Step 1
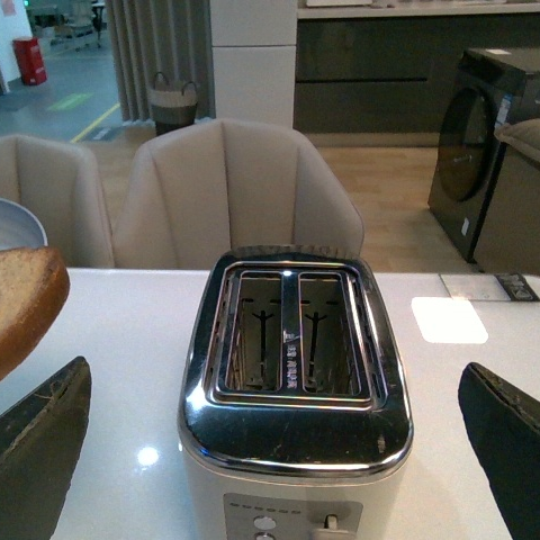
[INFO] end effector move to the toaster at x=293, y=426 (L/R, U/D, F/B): 2.6 cm right, 14.6 cm down and 11.3 cm forward
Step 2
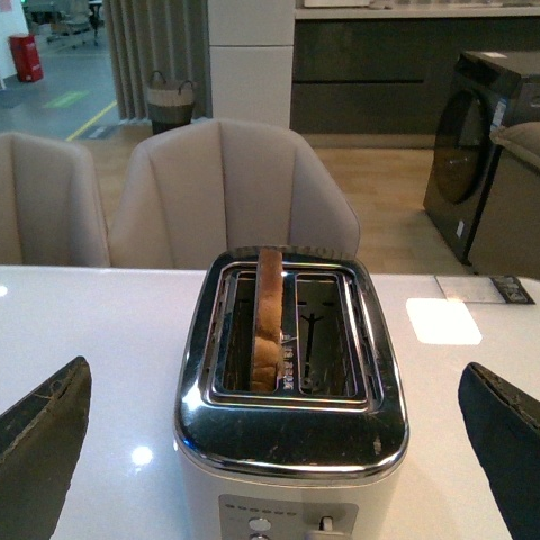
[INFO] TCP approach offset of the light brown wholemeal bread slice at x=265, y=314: 18.3 cm
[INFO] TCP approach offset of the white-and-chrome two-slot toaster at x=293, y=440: 10.4 cm
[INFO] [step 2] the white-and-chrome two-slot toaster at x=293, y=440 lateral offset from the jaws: 2.5 cm right
